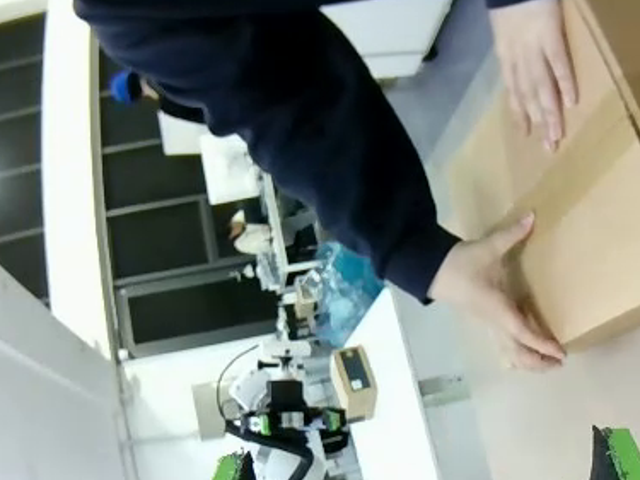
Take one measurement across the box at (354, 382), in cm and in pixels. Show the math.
Real span ≈ 25.8 cm
Edge pixels: (344, 348), (365, 419)
Span in pixels = √((365 − 344)² + (419 − 348)²) = 74 px
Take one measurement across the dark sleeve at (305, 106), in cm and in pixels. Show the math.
Real span ≈ 15.8 cm
Edge pixels: (258, 165), (352, 49)
Span in pixels = √((352 − 258)² + (165 − 49)²) = 149 px
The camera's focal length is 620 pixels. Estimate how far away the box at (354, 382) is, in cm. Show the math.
Depth = focal length × real span ÷ span in pixels = 620 × 25.8 ÷ 74 = 216.2 cm
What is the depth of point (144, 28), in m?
0.531
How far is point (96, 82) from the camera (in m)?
4.887
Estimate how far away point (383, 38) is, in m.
2.584
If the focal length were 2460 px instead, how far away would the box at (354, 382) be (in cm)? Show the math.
Depth = focal length × real span ÷ span in pixels = 2460 × 25.8 ÷ 74 = 857.7 cm
